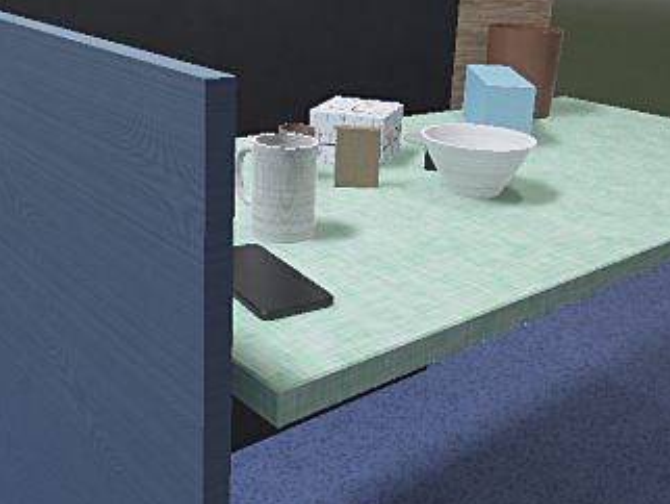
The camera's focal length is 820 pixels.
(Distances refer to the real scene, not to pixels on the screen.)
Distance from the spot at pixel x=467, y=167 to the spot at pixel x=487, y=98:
32 centimeters
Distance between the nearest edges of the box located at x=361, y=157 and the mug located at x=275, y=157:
15 centimeters
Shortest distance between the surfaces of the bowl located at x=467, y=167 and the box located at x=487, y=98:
19 centimeters
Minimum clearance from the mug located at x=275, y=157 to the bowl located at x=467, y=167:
19 centimeters
